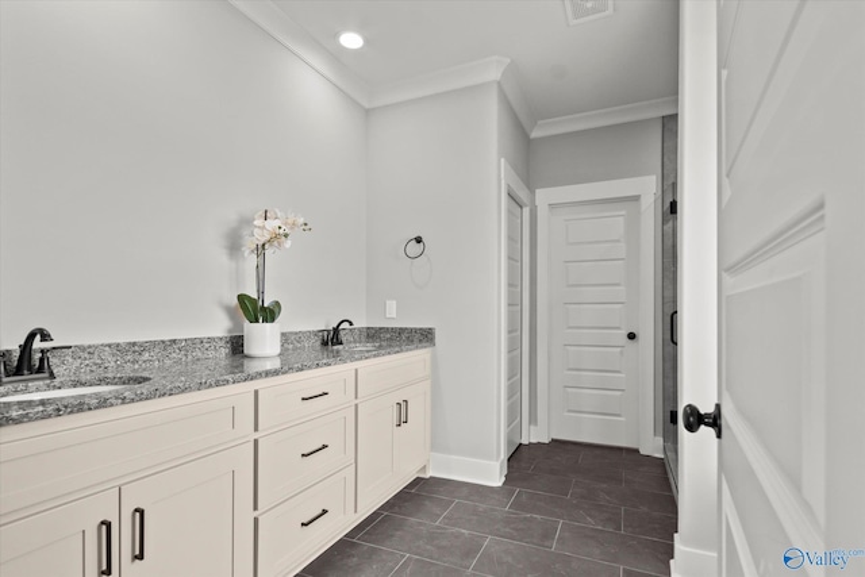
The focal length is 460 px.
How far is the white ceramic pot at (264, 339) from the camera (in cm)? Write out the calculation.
Opposite edges: (243, 340), (281, 340)
Actual size ≈ 17.6 cm
Apparent size = 281 − 243 = 38 px
Depth = focal length × actual size / apparent size = 460 × 17.6 / 38 = 213.1 cm
